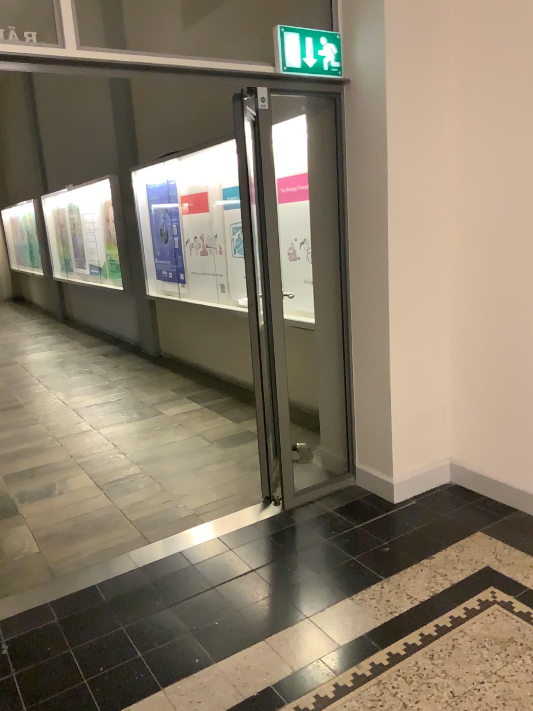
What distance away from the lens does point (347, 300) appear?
3244 millimetres

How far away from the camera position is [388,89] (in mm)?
2738

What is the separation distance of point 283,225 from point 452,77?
160cm

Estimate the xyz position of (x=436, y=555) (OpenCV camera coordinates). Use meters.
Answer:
(0.76, 0.92, 2.59)

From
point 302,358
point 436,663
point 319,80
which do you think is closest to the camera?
point 436,663

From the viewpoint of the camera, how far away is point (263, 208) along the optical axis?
2.87 m

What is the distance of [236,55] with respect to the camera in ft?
15.5

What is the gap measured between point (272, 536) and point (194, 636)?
740mm

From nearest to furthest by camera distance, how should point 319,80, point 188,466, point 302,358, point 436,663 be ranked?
point 436,663 < point 319,80 < point 188,466 < point 302,358

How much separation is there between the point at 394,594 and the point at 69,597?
1357 millimetres

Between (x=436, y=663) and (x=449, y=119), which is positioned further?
(x=449, y=119)

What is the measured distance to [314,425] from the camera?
13.9 ft

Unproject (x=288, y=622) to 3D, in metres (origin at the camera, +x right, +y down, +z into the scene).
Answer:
(0.09, 1.05, 2.23)

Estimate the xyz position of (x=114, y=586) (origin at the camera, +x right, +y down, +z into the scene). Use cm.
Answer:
(-66, 103, 253)

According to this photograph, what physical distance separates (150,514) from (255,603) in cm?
100

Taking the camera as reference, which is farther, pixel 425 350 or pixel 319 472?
pixel 319 472

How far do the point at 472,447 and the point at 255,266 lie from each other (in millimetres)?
1533

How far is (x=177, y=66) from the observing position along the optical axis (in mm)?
2457

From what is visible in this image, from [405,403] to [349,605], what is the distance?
115cm

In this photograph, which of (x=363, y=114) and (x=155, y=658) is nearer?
(x=155, y=658)

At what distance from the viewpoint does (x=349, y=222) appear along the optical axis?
3062 millimetres

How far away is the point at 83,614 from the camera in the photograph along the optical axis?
2.36 meters

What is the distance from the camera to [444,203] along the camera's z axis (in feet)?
10.00
